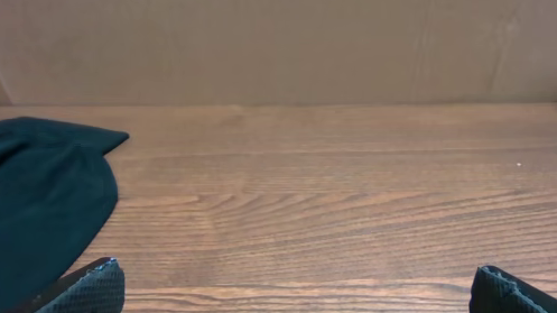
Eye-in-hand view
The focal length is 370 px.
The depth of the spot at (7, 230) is 34.1 cm.
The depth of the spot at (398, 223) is 35.8 cm.
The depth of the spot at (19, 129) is 49.8 cm.
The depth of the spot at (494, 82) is 60.0 cm.
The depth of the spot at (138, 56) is 57.1 cm.
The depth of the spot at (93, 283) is 8.6 cm.
